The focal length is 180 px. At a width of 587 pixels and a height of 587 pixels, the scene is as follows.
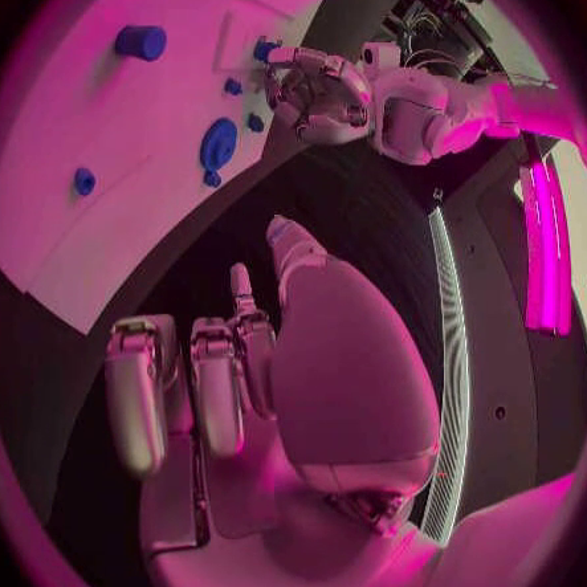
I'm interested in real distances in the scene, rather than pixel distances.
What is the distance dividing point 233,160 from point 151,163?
16.4 centimetres

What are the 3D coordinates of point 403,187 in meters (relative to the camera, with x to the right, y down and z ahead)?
(1.587, -1.235, 2.145)

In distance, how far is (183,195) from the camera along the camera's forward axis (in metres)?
0.201

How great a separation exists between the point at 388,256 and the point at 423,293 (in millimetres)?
482

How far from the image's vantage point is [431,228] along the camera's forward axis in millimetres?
2111

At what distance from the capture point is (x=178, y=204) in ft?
0.660

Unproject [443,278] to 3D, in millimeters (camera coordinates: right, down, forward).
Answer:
(1662, -143, 1585)

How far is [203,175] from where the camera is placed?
0.704ft

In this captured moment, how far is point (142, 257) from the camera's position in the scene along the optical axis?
0.596 feet

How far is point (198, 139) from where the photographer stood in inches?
6.40

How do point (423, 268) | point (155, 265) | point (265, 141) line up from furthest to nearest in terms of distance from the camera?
point (423, 268), point (265, 141), point (155, 265)

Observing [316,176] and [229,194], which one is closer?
[229,194]

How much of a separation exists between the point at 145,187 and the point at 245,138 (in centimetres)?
18.2

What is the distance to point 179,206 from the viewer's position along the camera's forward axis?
0.205 m

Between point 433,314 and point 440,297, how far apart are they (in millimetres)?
314

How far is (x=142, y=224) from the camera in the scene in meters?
0.155

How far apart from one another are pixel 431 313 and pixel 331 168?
1360 mm

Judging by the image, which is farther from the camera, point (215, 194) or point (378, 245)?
point (378, 245)

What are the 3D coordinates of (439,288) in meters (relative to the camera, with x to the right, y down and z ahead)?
(1.588, -0.059, 1.578)

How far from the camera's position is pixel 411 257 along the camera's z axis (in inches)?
58.70

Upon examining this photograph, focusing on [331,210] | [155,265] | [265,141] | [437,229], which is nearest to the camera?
[155,265]

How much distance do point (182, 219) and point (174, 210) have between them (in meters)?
0.033
